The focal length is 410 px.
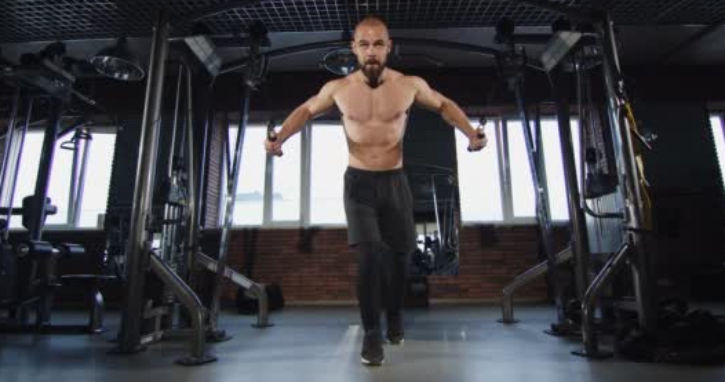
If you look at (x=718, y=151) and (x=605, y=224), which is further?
(x=718, y=151)

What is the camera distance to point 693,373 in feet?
5.45

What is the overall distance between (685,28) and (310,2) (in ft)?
17.5

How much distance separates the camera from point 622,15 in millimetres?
2541

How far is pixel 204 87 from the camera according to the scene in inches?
134

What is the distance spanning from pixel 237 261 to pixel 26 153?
174 inches

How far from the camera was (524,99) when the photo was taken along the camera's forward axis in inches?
124

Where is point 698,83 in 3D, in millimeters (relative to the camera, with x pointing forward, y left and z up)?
(6172, -5160, 1651)

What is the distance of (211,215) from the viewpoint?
6.26 metres

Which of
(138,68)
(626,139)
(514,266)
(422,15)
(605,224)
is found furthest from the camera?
(514,266)

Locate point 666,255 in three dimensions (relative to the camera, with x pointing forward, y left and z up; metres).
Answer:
(5.77, -4.34, -0.93)

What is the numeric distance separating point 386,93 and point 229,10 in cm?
120

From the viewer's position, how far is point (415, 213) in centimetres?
517

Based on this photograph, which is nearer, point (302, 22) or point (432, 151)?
point (302, 22)

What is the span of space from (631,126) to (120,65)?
3654 millimetres

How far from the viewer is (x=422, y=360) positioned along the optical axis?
2.00 metres

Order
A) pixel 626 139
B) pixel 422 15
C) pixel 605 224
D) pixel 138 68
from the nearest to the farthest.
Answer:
pixel 626 139 → pixel 422 15 → pixel 138 68 → pixel 605 224

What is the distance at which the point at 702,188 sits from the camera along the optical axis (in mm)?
6024

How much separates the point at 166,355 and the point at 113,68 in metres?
2.36

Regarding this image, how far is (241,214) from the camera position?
21.2 ft

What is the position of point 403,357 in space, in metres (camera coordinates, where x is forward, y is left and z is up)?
(2.05, -0.20, -0.83)

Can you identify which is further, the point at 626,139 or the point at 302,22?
the point at 302,22

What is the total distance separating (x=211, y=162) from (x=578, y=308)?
5377mm
